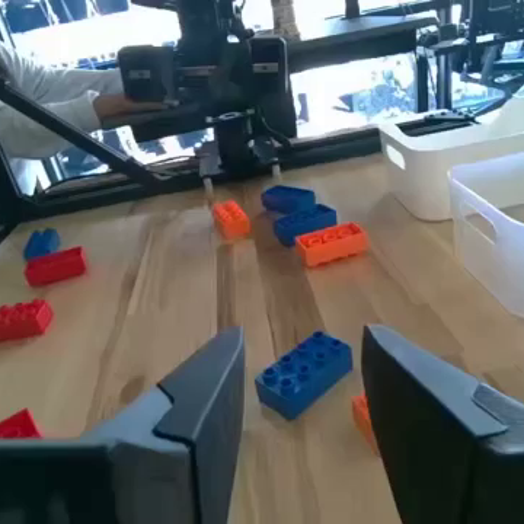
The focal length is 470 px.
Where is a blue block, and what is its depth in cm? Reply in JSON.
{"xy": [302, 370], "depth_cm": 31.2}
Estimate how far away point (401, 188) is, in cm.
54.6
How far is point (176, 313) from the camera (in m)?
0.433
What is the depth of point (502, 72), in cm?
310.8
